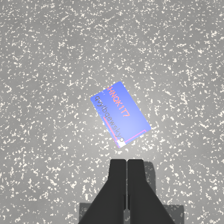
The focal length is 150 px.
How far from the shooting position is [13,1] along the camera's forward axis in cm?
29.1

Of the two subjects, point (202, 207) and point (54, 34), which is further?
point (54, 34)

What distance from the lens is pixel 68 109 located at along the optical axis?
22.9 centimetres

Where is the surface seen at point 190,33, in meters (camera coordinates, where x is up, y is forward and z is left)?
(0.128, 0.240, -0.128)

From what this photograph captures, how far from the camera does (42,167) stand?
212 millimetres

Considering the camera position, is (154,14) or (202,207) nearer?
(202,207)

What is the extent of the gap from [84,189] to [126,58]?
19.9 centimetres

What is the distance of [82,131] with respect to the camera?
0.22 m

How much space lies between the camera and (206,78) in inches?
8.63

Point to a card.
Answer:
(120,114)

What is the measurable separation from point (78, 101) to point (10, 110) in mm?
103

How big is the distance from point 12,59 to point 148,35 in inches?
9.01

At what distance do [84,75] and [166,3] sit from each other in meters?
0.19

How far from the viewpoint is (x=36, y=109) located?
234mm

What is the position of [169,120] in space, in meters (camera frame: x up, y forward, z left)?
(-0.012, 0.210, -0.082)

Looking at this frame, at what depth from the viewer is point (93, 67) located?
24.2 cm

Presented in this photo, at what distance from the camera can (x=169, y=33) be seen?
243 mm
